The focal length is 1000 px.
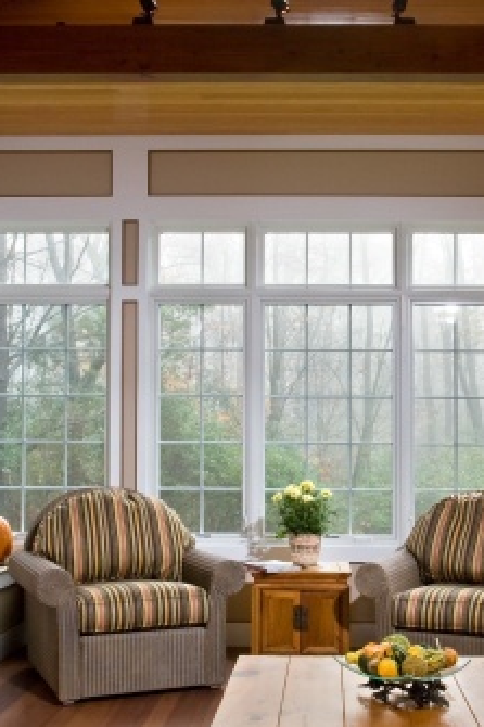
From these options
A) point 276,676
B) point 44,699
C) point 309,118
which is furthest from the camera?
point 309,118

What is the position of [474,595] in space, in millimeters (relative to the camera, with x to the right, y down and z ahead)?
(1074, 1076, 4521)

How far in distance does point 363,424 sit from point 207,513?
109cm

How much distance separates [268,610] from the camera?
5116mm

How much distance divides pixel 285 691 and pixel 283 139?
3736 millimetres

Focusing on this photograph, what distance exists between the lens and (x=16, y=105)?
18.5ft

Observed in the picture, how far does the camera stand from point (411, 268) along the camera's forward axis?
6028 mm

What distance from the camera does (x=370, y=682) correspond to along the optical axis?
121 inches

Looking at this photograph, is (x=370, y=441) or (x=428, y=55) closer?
(x=428, y=55)

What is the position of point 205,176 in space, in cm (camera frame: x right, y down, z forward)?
(-22, -112, 604)

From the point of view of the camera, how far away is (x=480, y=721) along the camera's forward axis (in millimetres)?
2718

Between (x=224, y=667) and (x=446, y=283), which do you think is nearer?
(x=224, y=667)

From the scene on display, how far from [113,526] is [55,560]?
34 cm

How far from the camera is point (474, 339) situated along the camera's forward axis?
5.98 metres

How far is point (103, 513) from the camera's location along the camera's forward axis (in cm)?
512

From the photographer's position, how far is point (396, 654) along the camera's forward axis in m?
2.95

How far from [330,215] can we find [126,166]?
126cm

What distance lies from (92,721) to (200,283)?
2766 millimetres

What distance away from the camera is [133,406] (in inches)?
236

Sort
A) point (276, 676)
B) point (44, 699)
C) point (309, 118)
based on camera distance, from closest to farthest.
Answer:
point (276, 676), point (44, 699), point (309, 118)

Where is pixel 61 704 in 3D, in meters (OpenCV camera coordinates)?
(-0.82, 1.55, 4.57)

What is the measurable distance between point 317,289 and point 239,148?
0.96 m

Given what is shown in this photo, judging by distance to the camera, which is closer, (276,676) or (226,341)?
(276,676)
